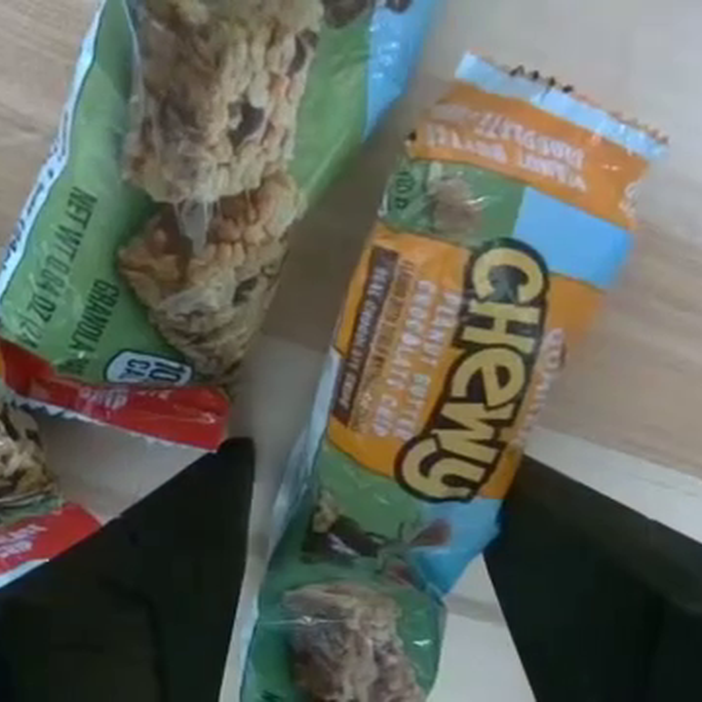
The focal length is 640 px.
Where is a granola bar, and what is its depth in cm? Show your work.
Pixel: (227, 55)
Endpoints: (134, 91), (297, 106)
Size in the image = sqrt((297 - 134)^2 + (106 - 91)^2) = 164 px
True size: about 1.9 cm
Depth = focal length * true size / size in the image = 640 * 1.9 / 164 = 7.4 cm
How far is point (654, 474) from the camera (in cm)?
11.2
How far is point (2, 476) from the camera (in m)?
0.087
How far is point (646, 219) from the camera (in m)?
0.093
